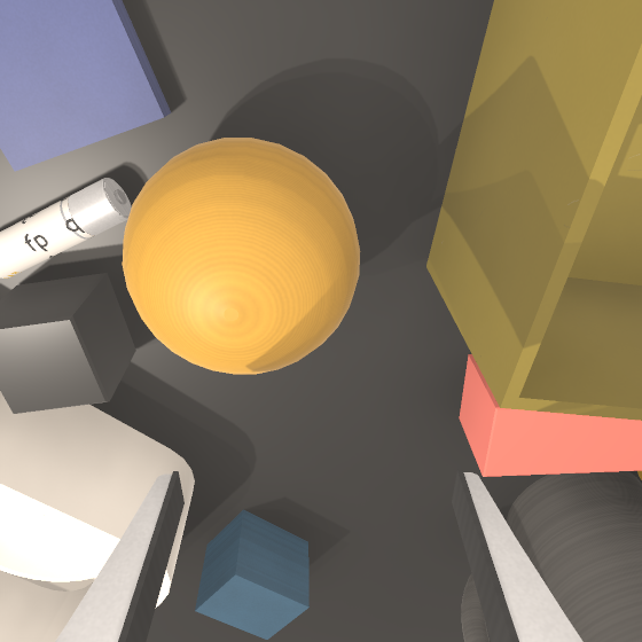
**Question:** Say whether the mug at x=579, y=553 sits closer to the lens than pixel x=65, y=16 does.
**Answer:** No.

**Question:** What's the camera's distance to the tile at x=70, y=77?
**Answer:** The tile at x=70, y=77 sits 146 millimetres from the camera.

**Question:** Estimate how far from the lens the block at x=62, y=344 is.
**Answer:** By my estimate, the block at x=62, y=344 is 161 millimetres from the camera.

